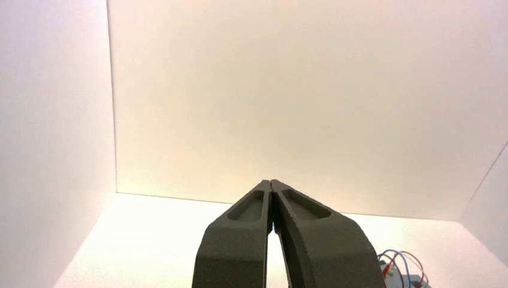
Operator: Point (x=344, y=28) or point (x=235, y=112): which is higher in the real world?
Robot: point (x=344, y=28)
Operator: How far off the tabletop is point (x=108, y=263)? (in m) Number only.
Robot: 0.000
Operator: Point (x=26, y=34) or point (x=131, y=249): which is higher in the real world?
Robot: point (x=26, y=34)
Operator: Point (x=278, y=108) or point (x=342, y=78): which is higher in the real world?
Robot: point (x=342, y=78)
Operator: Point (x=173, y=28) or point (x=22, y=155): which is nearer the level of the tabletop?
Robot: point (x=22, y=155)
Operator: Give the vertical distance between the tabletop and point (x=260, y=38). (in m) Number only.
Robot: 0.459
